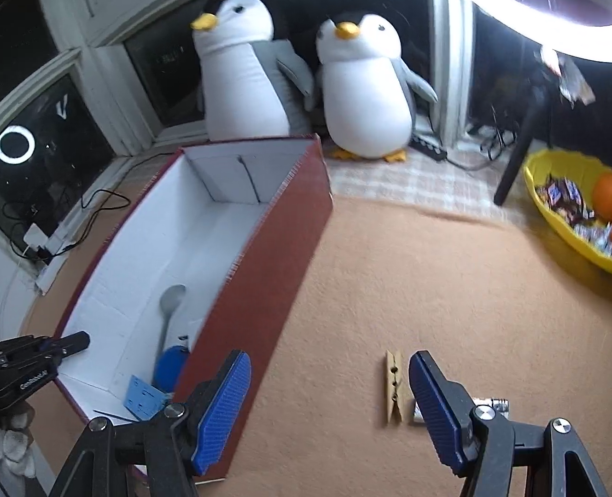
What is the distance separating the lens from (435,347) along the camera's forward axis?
0.700 feet

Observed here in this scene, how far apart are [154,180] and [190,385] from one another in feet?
0.821

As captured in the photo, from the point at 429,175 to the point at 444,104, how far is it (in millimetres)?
116

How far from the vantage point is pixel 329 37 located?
277 mm

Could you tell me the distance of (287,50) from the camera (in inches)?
13.11

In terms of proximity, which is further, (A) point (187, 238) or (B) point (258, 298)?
(A) point (187, 238)

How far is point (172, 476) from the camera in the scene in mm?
45

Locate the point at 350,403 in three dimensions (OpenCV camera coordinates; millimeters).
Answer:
(35, 124, 202)

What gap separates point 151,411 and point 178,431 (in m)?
0.197

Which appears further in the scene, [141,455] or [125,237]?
[125,237]

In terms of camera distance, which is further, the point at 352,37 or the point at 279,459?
the point at 352,37

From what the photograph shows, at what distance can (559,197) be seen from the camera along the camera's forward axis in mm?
243

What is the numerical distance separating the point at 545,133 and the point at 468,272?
308 millimetres

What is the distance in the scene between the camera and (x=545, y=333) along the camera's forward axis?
188 millimetres

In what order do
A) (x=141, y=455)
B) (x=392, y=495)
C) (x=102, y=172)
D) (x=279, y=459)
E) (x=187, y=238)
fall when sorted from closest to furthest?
(x=141, y=455), (x=392, y=495), (x=279, y=459), (x=187, y=238), (x=102, y=172)

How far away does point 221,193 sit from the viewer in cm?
38.2

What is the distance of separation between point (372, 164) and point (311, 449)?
35.5 cm

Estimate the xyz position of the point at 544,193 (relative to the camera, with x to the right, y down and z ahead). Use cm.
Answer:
(27.8, -7.7, 24.5)

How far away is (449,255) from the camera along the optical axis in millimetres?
265

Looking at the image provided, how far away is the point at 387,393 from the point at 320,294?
0.370 ft

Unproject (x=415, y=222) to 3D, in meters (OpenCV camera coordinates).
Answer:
(0.121, -0.031, 0.300)

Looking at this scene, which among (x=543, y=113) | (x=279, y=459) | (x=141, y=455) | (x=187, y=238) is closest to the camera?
(x=141, y=455)

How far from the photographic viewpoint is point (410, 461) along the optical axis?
16.0 centimetres
